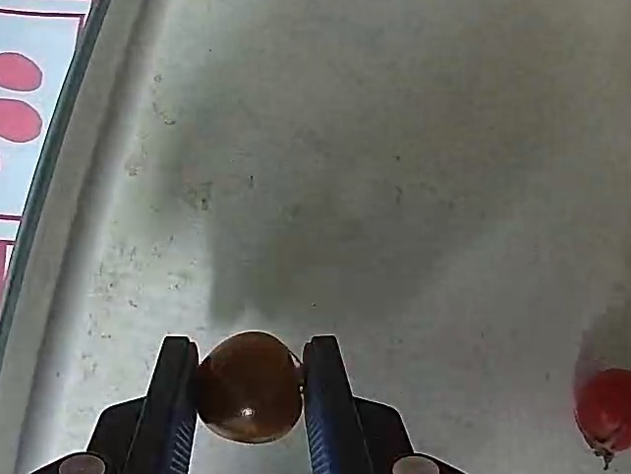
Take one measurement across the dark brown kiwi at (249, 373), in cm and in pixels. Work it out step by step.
Real span ≈ 2.2 cm
Opposite edges: (249, 331), (249, 444)
Span in the image = 444 - 331 = 113 px
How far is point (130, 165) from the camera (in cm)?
15.8
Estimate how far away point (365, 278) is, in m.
0.155
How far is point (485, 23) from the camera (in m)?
0.177
